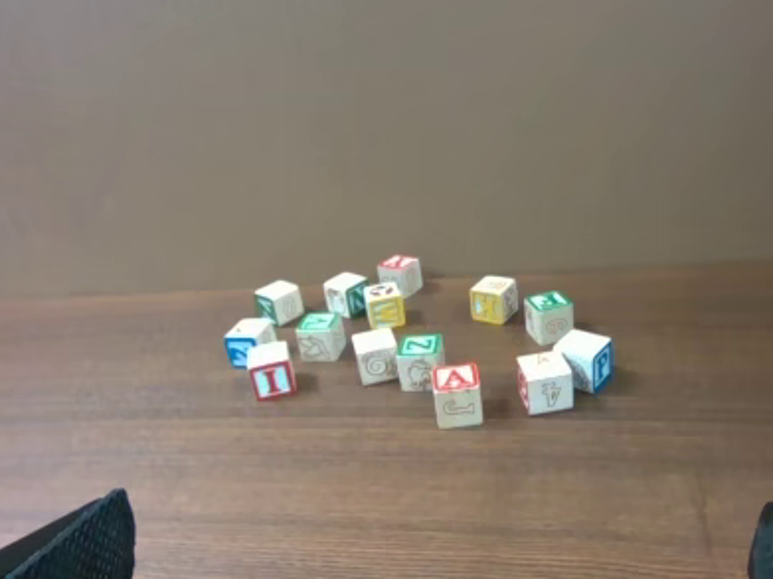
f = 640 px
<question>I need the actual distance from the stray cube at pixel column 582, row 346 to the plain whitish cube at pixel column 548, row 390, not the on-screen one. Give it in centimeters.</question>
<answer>4.4 cm</answer>
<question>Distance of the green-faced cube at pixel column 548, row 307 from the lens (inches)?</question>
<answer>19.6 in</answer>
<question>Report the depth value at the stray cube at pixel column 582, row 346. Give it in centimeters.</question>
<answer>43.9 cm</answer>
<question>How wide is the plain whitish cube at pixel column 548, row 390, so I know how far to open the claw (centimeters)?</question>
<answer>3.4 cm</answer>
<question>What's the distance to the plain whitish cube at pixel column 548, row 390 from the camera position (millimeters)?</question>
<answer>416 mm</answer>
